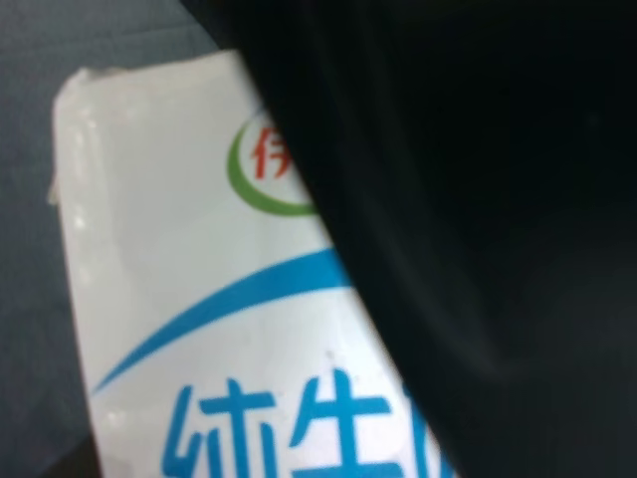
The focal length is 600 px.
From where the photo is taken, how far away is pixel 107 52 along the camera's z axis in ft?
1.547

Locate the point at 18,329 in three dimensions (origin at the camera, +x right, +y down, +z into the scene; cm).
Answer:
(-17.1, 4.9, 34.9)

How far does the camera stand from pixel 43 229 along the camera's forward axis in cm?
38.2

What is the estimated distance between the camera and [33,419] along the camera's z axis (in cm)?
32.6

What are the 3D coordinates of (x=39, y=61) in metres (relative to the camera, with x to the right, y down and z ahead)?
(-0.204, -0.134, 0.447)

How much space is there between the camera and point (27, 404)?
330 mm

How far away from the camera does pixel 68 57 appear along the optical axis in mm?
457

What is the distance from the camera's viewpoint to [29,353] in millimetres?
343

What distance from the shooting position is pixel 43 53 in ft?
1.482

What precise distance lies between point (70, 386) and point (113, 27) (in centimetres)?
29.2

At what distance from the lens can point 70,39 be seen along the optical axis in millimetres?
466

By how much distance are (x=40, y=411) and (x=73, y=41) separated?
0.284m

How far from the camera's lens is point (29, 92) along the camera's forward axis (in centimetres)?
43.1

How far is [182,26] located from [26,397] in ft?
1.051

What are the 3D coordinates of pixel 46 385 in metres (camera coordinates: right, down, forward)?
(-0.150, 0.079, 0.337)
